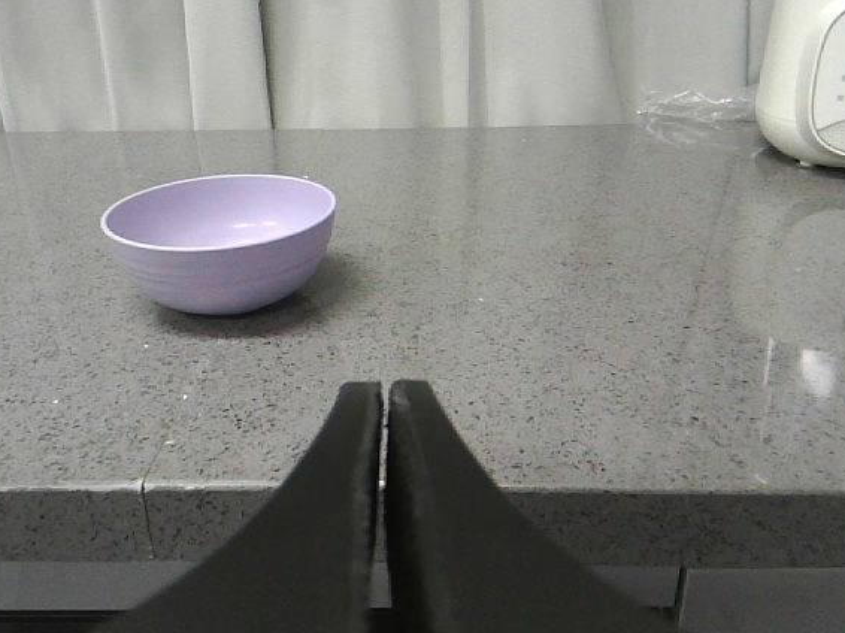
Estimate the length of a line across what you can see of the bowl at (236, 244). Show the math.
Real span ~ 11.2 cm
Edge pixels: (112, 244), (326, 244)
Span in pixels = 326 - 112 = 214 px
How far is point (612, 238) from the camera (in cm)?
53.7
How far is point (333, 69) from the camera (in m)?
0.88
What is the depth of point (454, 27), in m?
0.86
